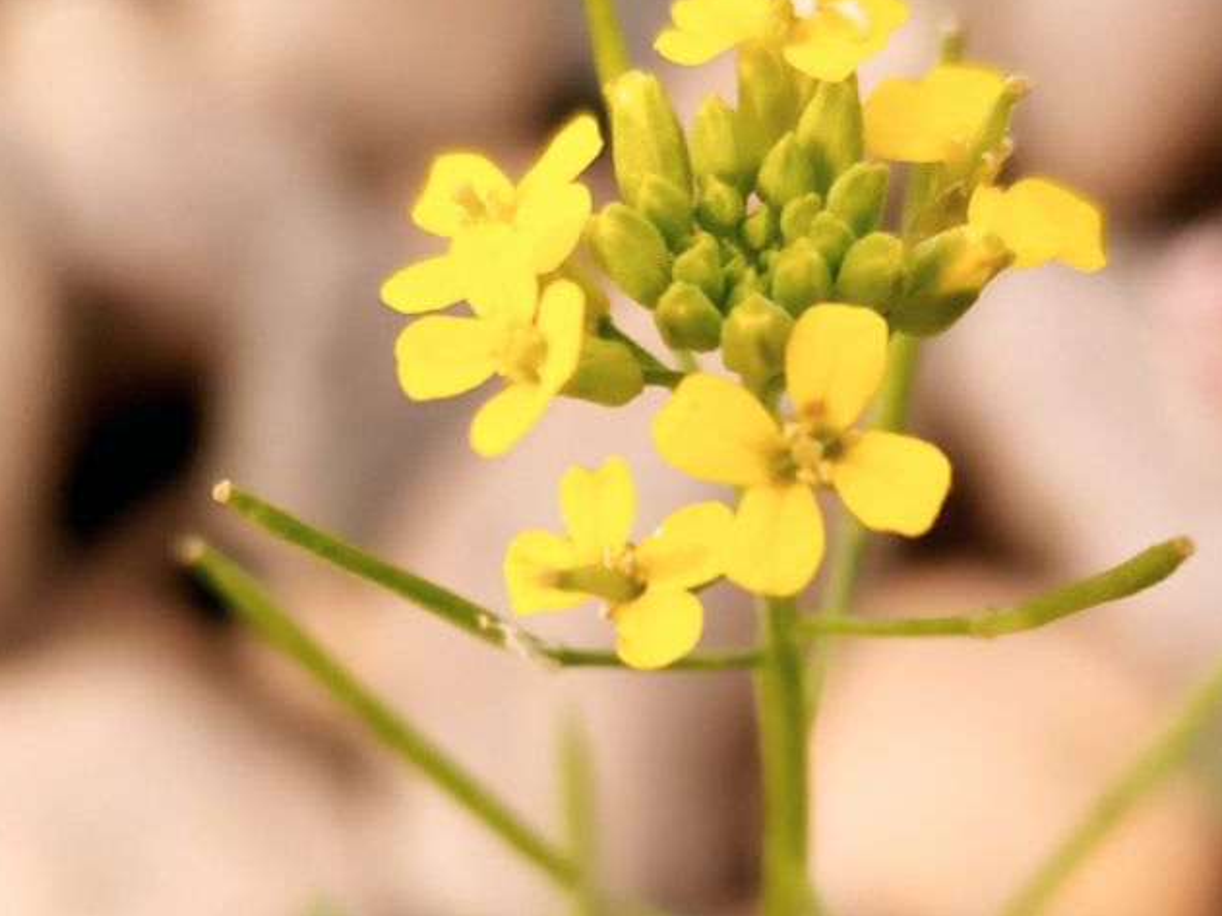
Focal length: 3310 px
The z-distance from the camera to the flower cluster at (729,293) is 90mm.
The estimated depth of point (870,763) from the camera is 150mm.
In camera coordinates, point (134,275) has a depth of 172mm.
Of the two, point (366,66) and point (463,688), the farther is point (366,66).
